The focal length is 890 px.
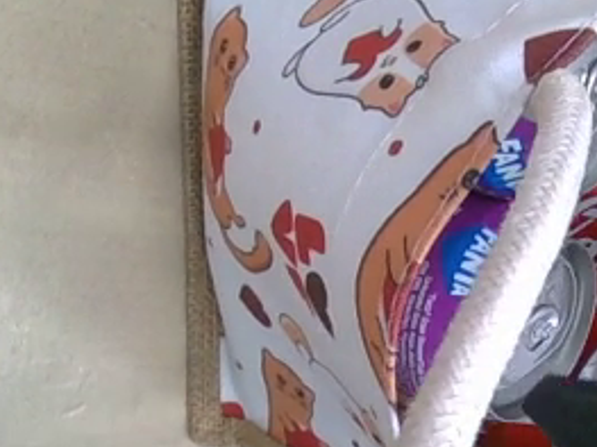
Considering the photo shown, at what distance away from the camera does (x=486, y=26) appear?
0.613ft

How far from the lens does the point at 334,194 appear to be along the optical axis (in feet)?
0.647

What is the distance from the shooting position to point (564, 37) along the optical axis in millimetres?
172

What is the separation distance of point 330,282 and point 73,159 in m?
0.104

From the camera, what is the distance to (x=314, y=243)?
0.204m

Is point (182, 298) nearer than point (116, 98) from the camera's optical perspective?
No

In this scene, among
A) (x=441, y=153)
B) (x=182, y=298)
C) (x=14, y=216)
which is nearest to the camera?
(x=441, y=153)

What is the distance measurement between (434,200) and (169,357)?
0.162 metres

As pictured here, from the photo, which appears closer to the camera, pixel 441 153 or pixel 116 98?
pixel 441 153

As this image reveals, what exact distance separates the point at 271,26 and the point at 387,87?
5.2 centimetres

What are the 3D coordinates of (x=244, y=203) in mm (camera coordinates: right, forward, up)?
(-13, 237, 5)

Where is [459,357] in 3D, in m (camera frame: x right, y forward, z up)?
(0.022, 0.118, -0.018)

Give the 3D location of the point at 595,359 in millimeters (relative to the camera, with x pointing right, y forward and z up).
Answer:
(95, 271, -43)

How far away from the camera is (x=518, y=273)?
4.97 inches

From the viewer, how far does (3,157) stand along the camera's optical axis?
0.840ft

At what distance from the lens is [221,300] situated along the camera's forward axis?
29.5 cm

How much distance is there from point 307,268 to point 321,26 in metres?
0.059

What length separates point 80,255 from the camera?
27.8 cm

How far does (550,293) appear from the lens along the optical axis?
0.778 feet

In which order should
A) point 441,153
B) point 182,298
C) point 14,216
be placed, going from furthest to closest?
point 182,298, point 14,216, point 441,153

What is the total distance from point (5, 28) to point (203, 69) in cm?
5.1

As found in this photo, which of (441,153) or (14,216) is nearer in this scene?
(441,153)

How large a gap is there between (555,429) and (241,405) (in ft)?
0.488
